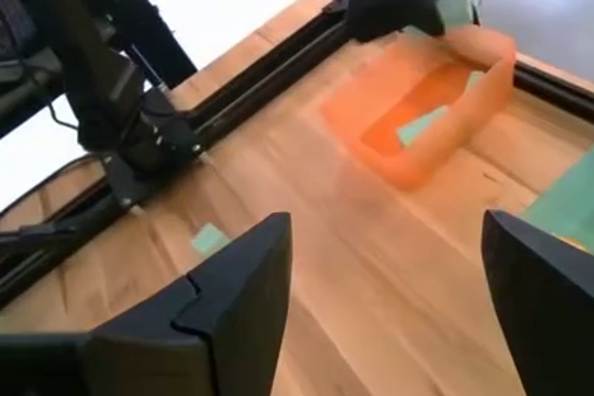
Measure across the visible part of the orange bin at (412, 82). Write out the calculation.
Actual span ≈ 14.2 cm
Opposite edges: (386, 47), (470, 137)
Span in the image = √((470 − 386)² + (137 − 47)²) = 123 px
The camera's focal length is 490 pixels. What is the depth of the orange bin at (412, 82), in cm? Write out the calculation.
Distance = focal length × actual span ÷ span in the image = 490 × 14.2 ÷ 123 = 56.6 cm
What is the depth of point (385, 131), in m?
0.572
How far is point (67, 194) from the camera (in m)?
0.701
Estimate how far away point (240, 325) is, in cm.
7.1
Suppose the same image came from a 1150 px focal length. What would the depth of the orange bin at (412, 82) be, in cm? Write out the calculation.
Distance = focal length × actual span ÷ span in the image = 1150 × 14.2 ÷ 123 = 132.8 cm
